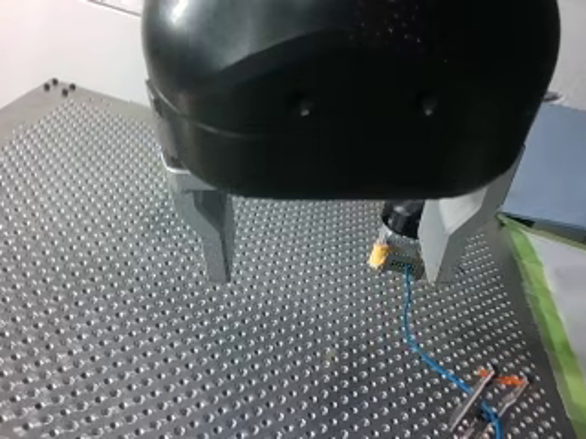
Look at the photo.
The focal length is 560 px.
Taking the surface at <319, 372> as the reference, the surface at <6, 185> is farther away by 12 centimetres.
Taking the surface at <248, 386> as the reference, the surface at <544, 300> is farther away by 28 centimetres.
Taking the surface at <90, 330> as the reference, the surface at <99, 192> is farther away by 19 centimetres.
A string stretched from the surface at <319, 372> to the surface at <544, 300> would measure 41 centimetres.
As far as I can tell, the surface at <266, 260> is 68 centimetres from the camera.
The vector from the surface at <99, 192> to the surface at <248, 386> has a length of 34 centimetres.
The distance from the surface at <6, 185> to the surface at <266, 260> is 32 centimetres.
